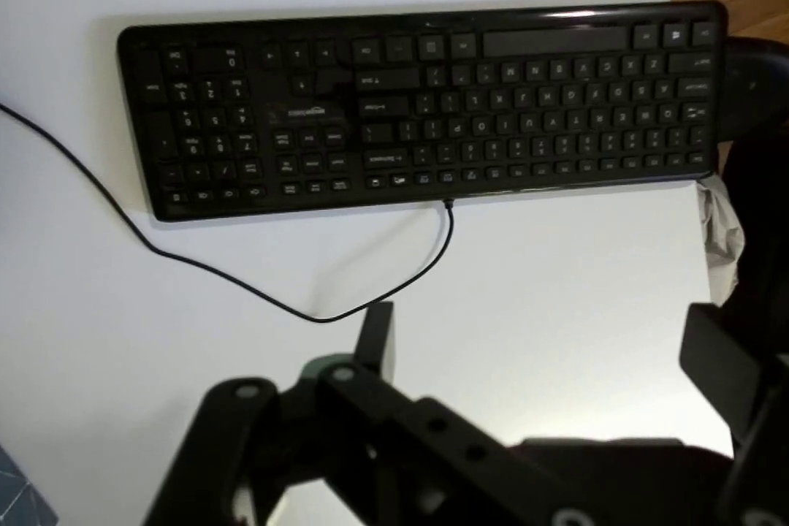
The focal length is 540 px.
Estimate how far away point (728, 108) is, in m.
0.524
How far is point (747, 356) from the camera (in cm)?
12.7
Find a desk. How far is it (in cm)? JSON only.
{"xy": [562, 270], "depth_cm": 49.2}
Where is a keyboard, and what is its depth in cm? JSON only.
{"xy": [423, 117], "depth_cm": 41.1}
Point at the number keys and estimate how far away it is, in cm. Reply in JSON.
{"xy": [213, 117], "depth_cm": 38.8}
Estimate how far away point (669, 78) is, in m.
0.424
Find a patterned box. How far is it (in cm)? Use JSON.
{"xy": [3, 481], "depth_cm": 46.7}
